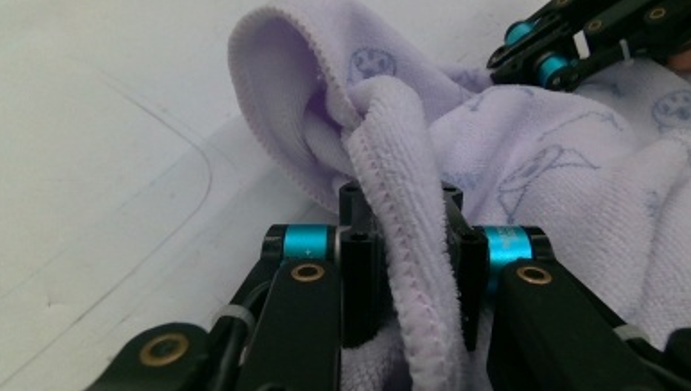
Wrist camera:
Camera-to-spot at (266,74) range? 12.9 cm
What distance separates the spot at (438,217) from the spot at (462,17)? 22.6 cm
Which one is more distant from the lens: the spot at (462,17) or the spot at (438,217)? the spot at (462,17)
